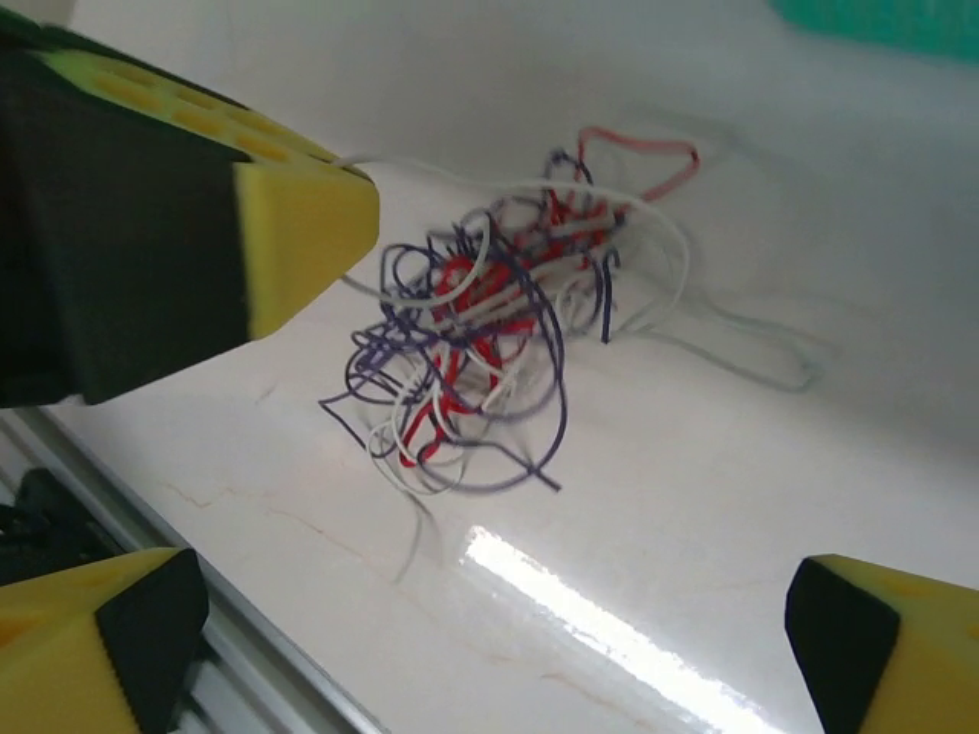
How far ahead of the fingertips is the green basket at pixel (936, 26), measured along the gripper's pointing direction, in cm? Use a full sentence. Counting only the direction the gripper points, the green basket at pixel (936, 26) is ahead of the jaw tips by 10.9 cm.
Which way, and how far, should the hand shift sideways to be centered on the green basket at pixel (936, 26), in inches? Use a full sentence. Taken left-right from the claw, the green basket at pixel (936, 26) is located 4.5 in right.
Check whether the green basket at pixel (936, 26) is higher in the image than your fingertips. Yes.
